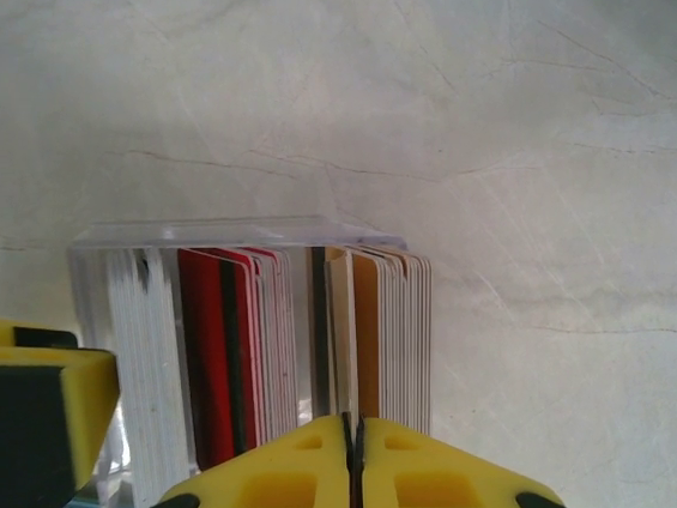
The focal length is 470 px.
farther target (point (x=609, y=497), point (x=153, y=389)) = point (x=609, y=497)
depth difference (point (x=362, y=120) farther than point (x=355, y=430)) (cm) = 10.1
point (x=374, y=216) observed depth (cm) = 18.7
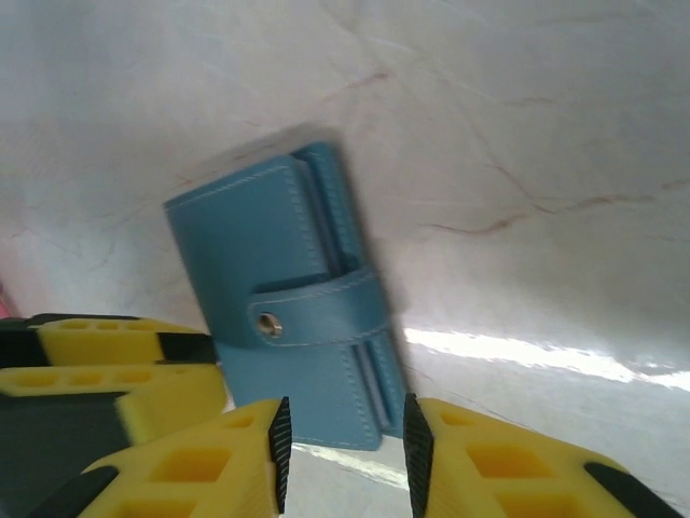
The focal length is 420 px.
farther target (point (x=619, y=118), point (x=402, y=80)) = point (x=402, y=80)
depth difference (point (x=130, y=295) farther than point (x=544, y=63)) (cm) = 12.7
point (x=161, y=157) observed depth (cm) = 18.2
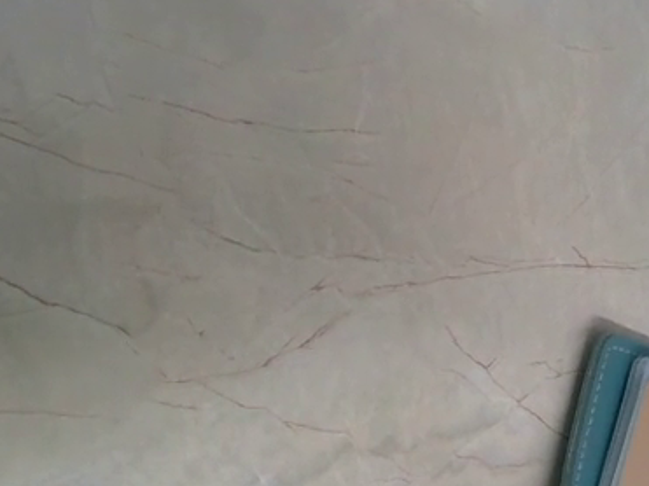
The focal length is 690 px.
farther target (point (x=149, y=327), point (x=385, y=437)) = point (x=385, y=437)
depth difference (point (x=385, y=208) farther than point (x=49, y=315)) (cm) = 2.7
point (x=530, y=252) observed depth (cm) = 16.5
